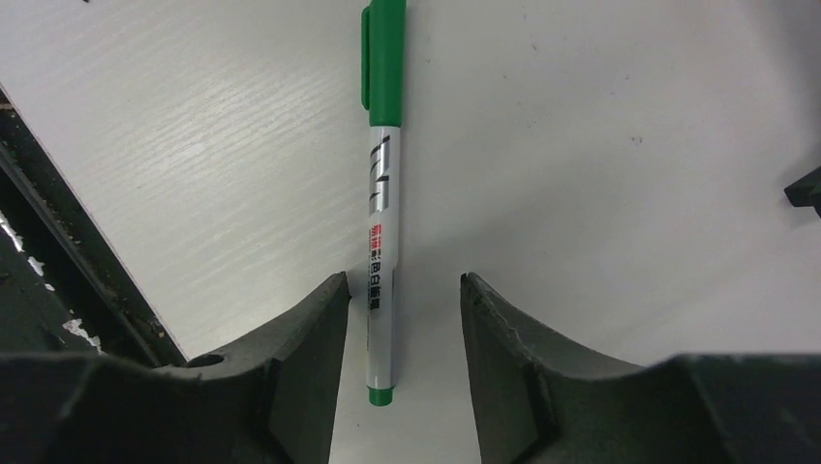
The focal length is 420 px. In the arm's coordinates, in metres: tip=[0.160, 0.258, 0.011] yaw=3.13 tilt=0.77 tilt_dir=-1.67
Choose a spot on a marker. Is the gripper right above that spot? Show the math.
Marker: at (383, 275)
Spot straight below the gripper: (403, 277)
Error right in the picture: about -0.007 m
Error up in the picture: about 0.002 m
Picture right, in the arm's axes = (cos(yaw), sin(yaw)) = (cos(3.13), sin(3.13)) = (-1.000, 0.012)
Picture up, in the arm's axes = (-sin(yaw), cos(yaw)) = (-0.012, -1.000)
Move = error right * picture right + error up * picture up = -0.007 * (-1.000, 0.012) + 0.002 * (-0.012, -1.000) = (0.007, -0.002) m
New position = tip + move = (0.160, 0.258) + (0.007, -0.002) = (0.167, 0.256) m
Length of the move = sqrt(0.007^2 + (-0.002)^2) = 0.007 m
Lined up (within 0.02 m)? 0.007 < 0.02, so yes
